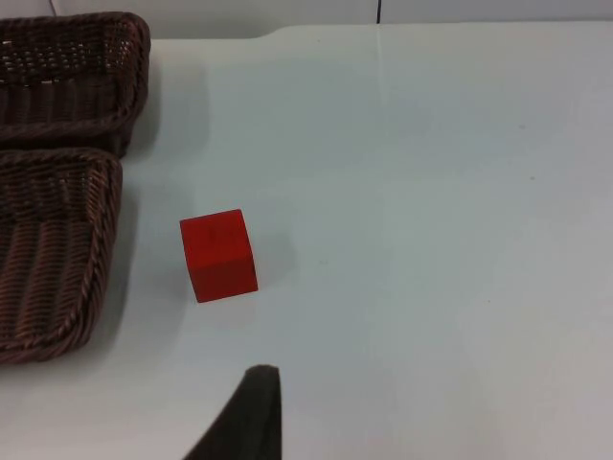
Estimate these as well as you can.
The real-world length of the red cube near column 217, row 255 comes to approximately 0.067 meters.
